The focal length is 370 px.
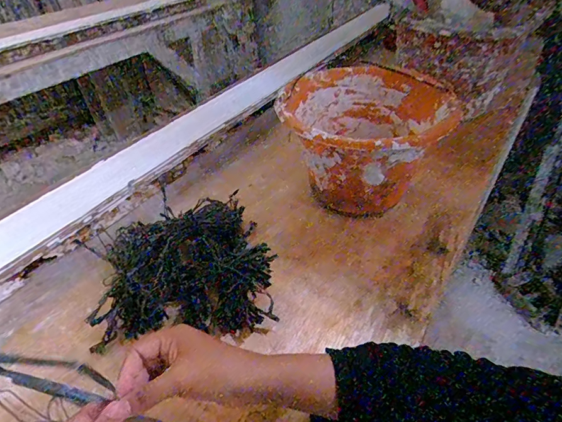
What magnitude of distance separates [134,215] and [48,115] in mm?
2066

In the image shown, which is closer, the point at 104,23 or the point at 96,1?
the point at 104,23

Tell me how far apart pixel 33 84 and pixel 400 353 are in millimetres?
1419

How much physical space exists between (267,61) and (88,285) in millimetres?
1884

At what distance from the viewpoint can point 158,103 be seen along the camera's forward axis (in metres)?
2.135

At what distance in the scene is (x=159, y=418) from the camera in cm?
36.7

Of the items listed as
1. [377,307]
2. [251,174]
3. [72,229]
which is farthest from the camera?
[251,174]

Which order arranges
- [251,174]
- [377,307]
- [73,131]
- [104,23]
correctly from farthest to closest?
[73,131], [104,23], [251,174], [377,307]

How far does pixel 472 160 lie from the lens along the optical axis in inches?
19.47

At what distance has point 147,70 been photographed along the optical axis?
2.041 m

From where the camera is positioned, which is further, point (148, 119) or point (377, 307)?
point (148, 119)

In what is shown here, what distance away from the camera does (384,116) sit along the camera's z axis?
0.639 metres

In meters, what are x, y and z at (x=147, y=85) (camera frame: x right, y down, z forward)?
(-0.745, -0.701, 2.088)

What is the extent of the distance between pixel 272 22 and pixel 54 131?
4.755 ft

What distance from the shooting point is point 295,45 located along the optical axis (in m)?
1.860

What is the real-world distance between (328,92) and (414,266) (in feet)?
1.045

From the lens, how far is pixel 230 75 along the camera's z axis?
2371 millimetres

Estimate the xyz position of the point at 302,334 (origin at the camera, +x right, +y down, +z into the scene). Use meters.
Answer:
(0.025, 0.146, 0.441)

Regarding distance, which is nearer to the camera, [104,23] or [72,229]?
[72,229]

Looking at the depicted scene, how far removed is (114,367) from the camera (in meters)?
0.408

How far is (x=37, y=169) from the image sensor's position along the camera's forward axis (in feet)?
7.208

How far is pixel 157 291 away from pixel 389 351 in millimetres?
273

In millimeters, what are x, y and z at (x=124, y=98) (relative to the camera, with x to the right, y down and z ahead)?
(-921, -661, 2198)
